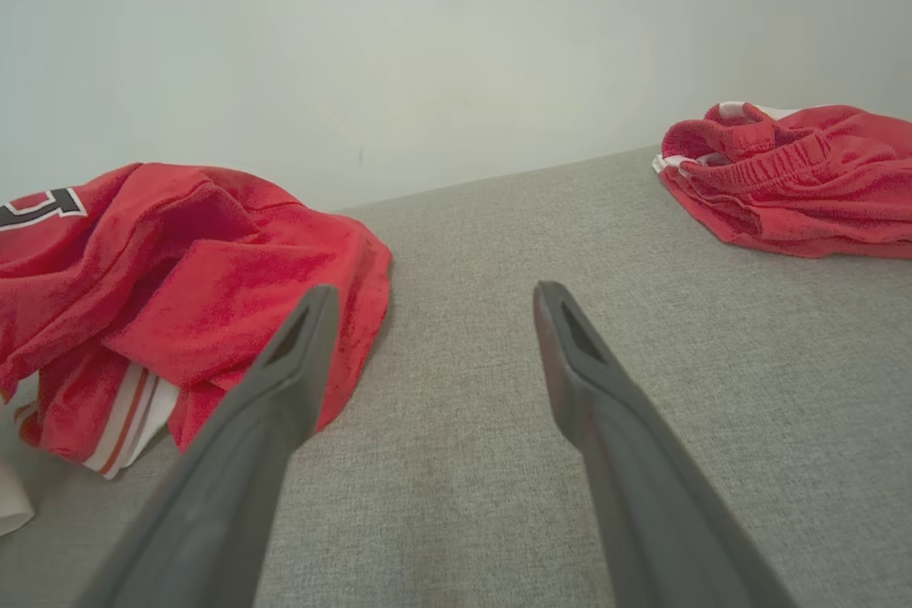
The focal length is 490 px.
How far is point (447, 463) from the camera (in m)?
0.20
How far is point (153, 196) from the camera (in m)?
0.23
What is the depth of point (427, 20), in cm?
51.3
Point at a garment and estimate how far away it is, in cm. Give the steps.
Position in the image: (120, 285)
Edge pixels: (37, 196), (131, 460)
Size in pixels = sqrt((131 - 37)**2 + (460 - 196)**2) = 280 px
True size ~ 13.3 cm
Depth = focal length * true size / size in pixels = 490 * 13.3 / 280 = 23.3 cm
